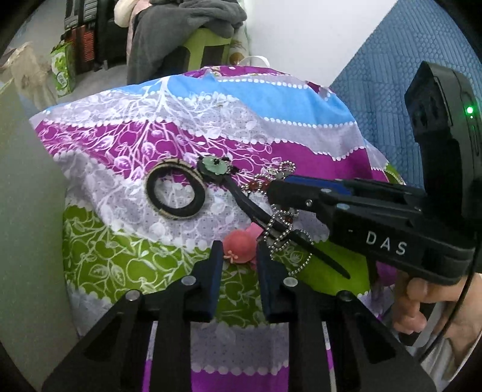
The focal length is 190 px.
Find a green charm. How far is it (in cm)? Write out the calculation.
Pixel: (218, 166)
Endpoints: (202, 159), (228, 171)
Apparent span = √((228 - 202)² + (171 - 159)²) = 29 px
Physical span ≈ 2.4 cm
Depth = focal length × physical span / apparent span = 190 × 2.4 / 29 = 15.7 cm
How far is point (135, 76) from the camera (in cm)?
51.5
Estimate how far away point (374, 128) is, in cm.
26.0
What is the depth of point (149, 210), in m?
0.120
